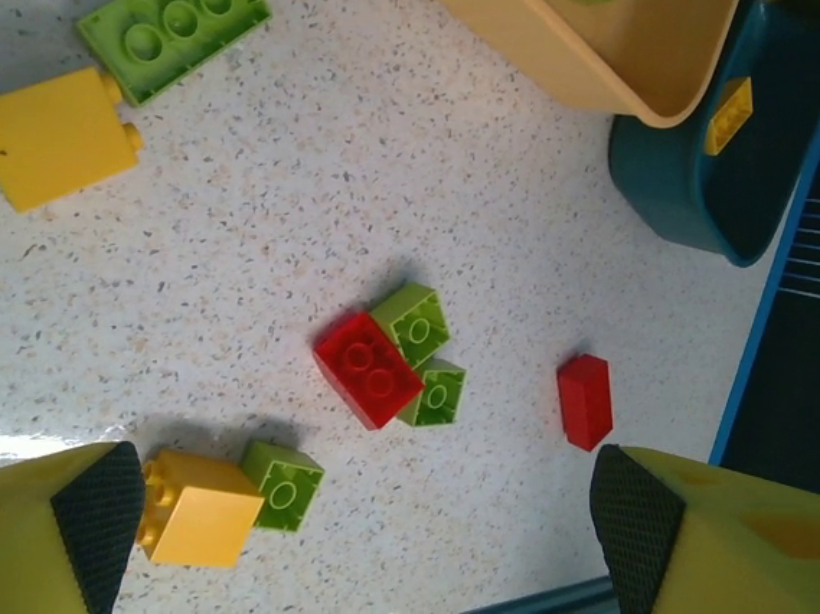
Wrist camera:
<question>Taking x as the pixel column, increasing rightward, which object would argmin over x return: the red brick at pixel (368,371) or the yellow-orange brick at pixel (198,506)?</question>
<answer>the yellow-orange brick</answer>
<question>Passing an item from the spot of the red brick at pixel (368,371) to the spot of the yellow-orange brick at pixel (198,506), which image direction does it move: left or right?</question>
<answer>left</answer>
<question>If the photo were mistakenly rotated 180 degrees and then flipped top-to-bottom, which side of centre would the dark teal bowl at pixel (683,182) be on, right or left?</question>
<answer>left</answer>
<question>If horizontal pixel positions are counted from the image's left edge, is the long green brick at pixel (175,20)'s value larger or smaller than the gripper's?</question>
<answer>smaller</answer>
<question>The dark teal bowl at pixel (683,182) sits toward which compass direction, west or east, if this photo was taken with the camera level and looking north?</question>
<answer>east</answer>
<question>A robot reported the yellow brick at pixel (49,139) as the less distant object compared with the small green brick at pixel (283,483). Was that report accurate?</question>
<answer>yes</answer>
